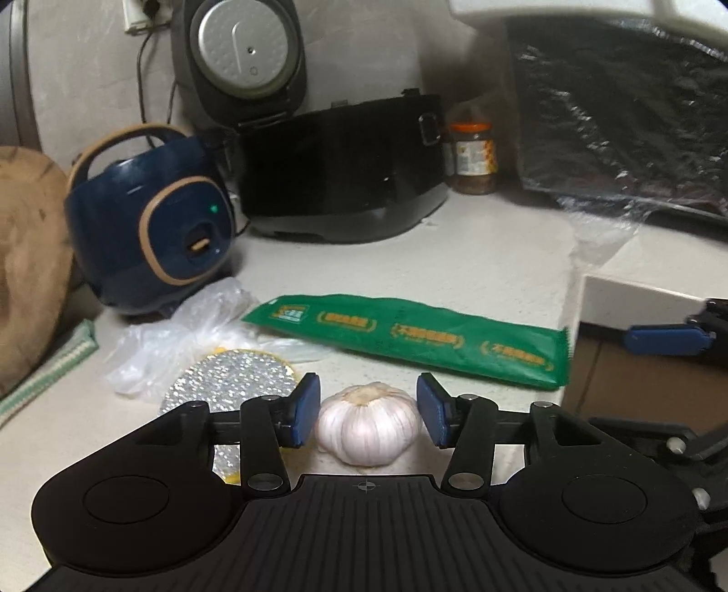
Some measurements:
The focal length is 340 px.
Depth reading at pixel column 341, row 218? No need to be exact. Reply in plain English. 38 cm.
How far does pixel column 473, row 197 lie from the point of view of this shot? No need to be exact. Reply in plain English. Close to 48 cm.
Pixel column 294, row 206 or pixel column 198, row 447, which one's closer? Reply in plain English. Pixel column 198, row 447 is nearer the lens.
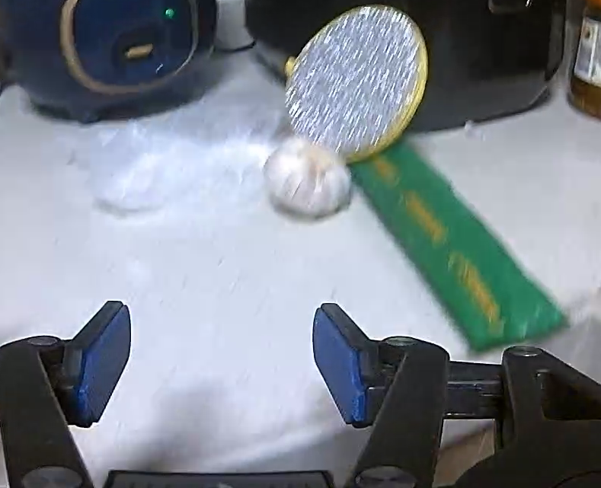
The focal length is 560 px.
Depth reading at pixel column 14, row 149? No need to be exact. Reply in plain English. 43 cm.
How far does pixel column 594, row 328 lie from the point of view of this shot? No need to be exact. Reply in plain English. Close to 25 cm.
Pixel column 121, row 455 or pixel column 258, row 178, which one's closer? Reply in plain English. Pixel column 121, row 455 is nearer the lens.
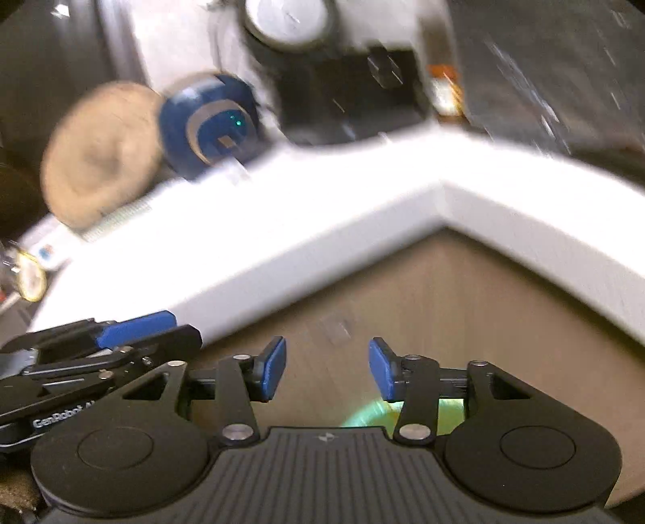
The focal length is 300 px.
Depth reading at pixel column 259, row 279? No need to be exact. Reply in plain English. 25 cm.
How far does pixel column 311, row 146 lie from the point of view of this shot? No need to be exact. Reply in plain English. Close to 52 cm.
Pixel column 400, row 21 or pixel column 435, row 158, which one's closer? Reply in plain English. Pixel column 435, row 158 is nearer the lens.
